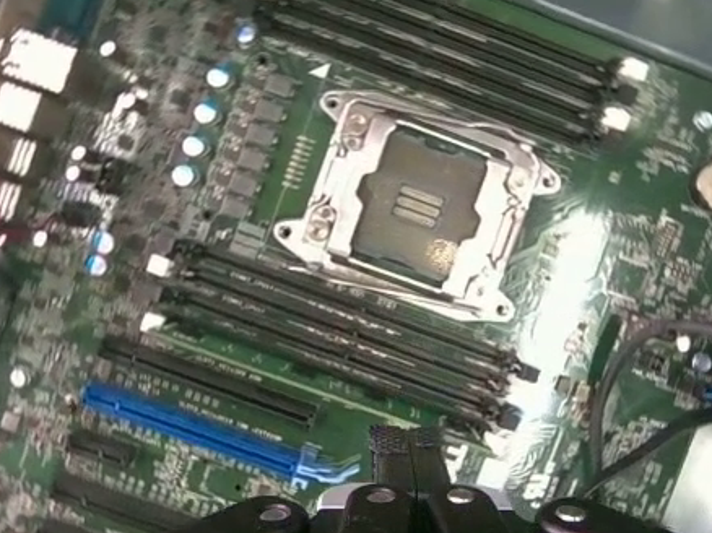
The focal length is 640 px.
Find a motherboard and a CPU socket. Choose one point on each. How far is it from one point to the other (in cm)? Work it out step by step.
Motherboard: at (355, 194), depth ≈ 25.5 cm
CPU socket: at (416, 210), depth ≈ 25.9 cm
Gap in the image plane ≈ 2.5 cm
Depth gap = 25.9 - 25.5 = 0.4 cm
Distance = sqrt(gap in the image plane^2 + depth gap^2) = sqrt(2.5^2 + 0.4^2) = 2.5 cm
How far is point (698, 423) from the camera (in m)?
0.26
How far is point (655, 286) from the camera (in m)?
0.27
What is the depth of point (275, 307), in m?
0.26
